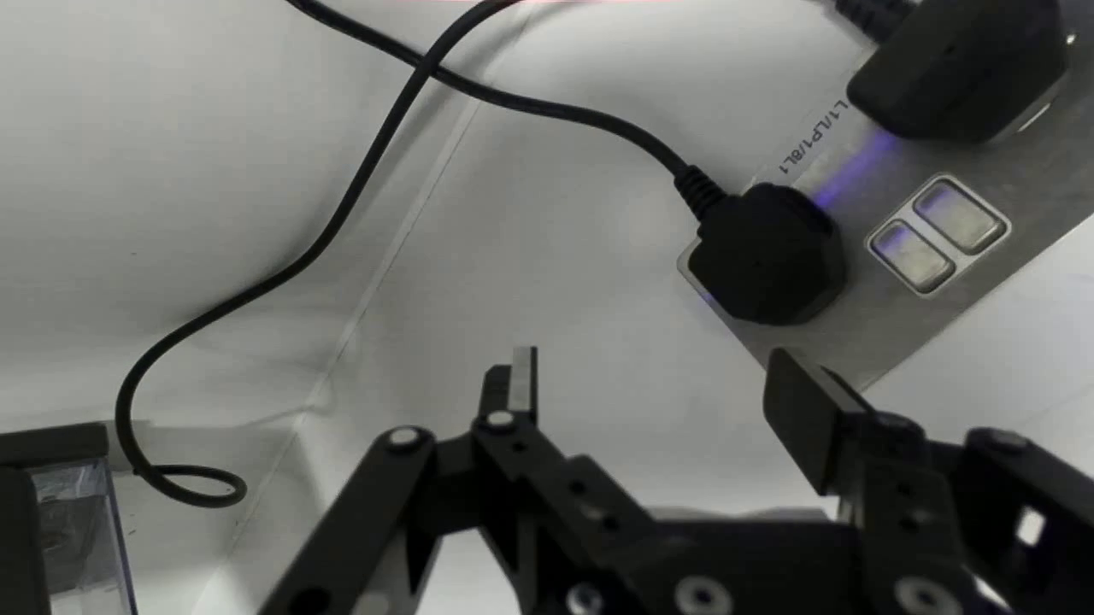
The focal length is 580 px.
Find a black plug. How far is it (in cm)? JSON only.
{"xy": [765, 263], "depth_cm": 20.8}
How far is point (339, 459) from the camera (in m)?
0.471
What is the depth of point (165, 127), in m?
0.262
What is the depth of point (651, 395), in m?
0.269
